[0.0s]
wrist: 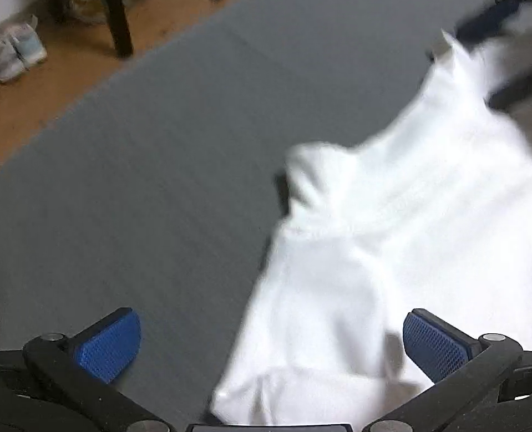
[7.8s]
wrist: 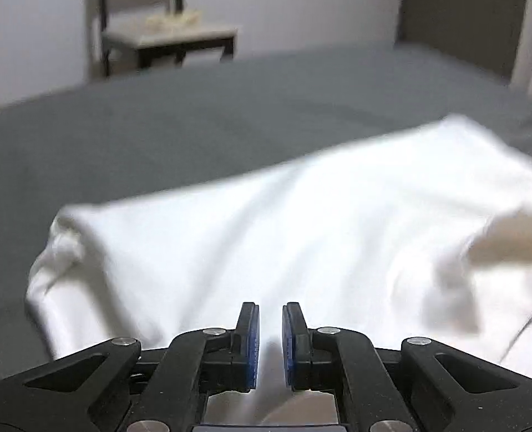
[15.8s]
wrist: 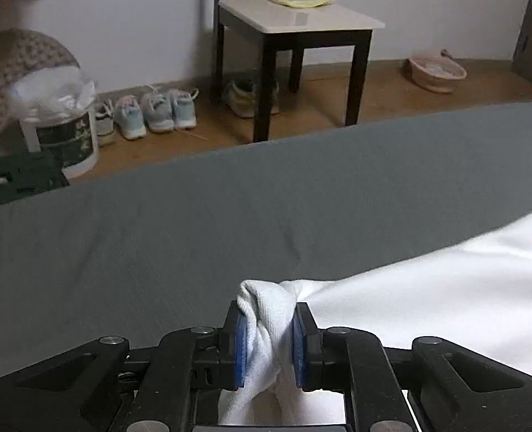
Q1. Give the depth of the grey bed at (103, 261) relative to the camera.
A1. 22.6 cm

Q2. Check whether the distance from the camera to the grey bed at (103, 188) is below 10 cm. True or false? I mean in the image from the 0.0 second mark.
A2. false

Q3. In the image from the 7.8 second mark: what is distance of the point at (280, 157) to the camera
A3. 35.5 cm

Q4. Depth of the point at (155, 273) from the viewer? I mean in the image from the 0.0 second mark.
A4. 17.6 cm

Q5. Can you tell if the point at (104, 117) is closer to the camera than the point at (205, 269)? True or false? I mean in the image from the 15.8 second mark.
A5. false

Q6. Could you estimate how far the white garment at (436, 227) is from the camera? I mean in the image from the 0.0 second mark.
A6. 18.7 cm

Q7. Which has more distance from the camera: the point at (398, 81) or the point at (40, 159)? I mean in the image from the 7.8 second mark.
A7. the point at (398, 81)

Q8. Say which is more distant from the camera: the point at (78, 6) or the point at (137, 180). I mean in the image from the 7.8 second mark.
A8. the point at (78, 6)

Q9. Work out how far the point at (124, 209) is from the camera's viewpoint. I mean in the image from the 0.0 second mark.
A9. 19.2 cm

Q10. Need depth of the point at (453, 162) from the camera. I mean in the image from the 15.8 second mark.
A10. 31.8 cm

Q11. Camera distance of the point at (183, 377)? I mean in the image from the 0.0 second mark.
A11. 15.3 cm

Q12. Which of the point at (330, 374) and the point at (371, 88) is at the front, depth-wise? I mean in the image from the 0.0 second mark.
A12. the point at (330, 374)

